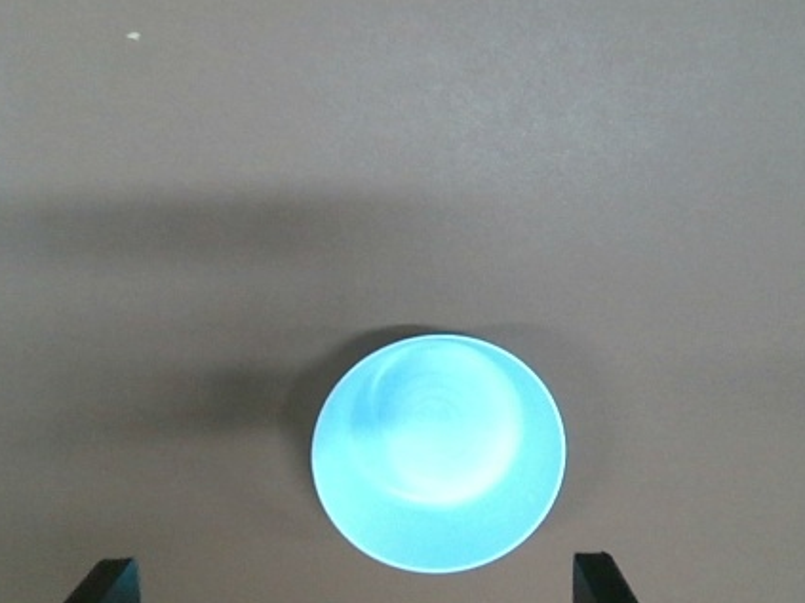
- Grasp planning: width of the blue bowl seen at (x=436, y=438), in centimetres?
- approximately 12.5 cm
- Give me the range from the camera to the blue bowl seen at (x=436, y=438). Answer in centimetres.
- approximately 39.0 cm
